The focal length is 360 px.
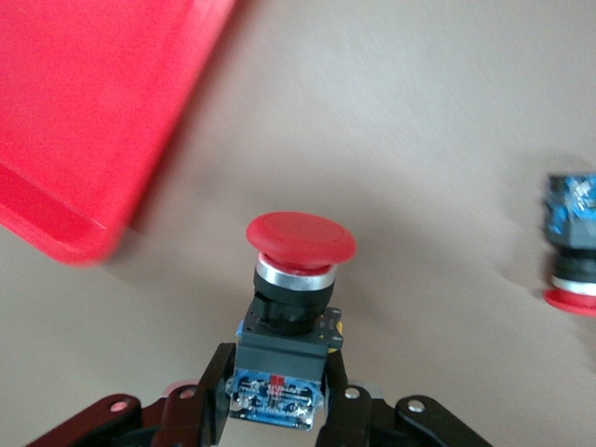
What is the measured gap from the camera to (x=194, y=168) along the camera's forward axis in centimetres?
24.7

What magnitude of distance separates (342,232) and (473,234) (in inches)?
4.74

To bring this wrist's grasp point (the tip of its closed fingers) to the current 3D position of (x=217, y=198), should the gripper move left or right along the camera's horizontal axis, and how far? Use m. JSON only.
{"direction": "left", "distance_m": 0.047}

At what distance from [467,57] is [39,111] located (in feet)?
0.946

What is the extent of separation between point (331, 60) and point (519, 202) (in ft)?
0.463

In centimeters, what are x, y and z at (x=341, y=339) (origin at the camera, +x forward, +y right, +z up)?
(13.8, 1.5, -4.3)

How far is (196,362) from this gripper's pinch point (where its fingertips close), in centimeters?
14.9

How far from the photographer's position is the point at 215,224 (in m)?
0.255

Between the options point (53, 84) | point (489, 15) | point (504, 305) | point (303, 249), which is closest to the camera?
point (303, 249)

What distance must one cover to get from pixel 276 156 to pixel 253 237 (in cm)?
11.5

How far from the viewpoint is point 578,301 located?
7.79 inches

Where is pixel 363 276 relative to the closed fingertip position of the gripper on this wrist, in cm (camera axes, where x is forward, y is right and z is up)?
(7.9, 5.3, 3.0)

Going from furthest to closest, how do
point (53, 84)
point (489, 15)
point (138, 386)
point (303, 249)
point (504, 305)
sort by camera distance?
point (138, 386)
point (53, 84)
point (504, 305)
point (489, 15)
point (303, 249)

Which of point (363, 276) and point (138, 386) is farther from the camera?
point (138, 386)

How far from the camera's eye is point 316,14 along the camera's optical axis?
0.211 m

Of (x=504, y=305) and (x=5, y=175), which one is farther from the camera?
(x=5, y=175)

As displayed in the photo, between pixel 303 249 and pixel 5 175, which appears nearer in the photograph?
pixel 303 249

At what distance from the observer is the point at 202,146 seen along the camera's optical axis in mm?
243

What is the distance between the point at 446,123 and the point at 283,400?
17.5cm

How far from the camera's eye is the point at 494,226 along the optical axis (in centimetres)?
22.1

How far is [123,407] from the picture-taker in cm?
10.7

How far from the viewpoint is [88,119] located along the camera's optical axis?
253 millimetres

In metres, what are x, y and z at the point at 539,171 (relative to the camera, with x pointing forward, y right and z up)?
(0.210, 0.140, 0.033)

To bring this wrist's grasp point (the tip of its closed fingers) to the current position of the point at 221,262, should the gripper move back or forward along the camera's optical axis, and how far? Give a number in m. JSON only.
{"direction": "forward", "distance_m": 0.096}

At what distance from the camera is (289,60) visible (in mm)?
220

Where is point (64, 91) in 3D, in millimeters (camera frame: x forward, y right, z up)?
(251, -166, 95)

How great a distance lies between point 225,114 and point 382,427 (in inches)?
7.83
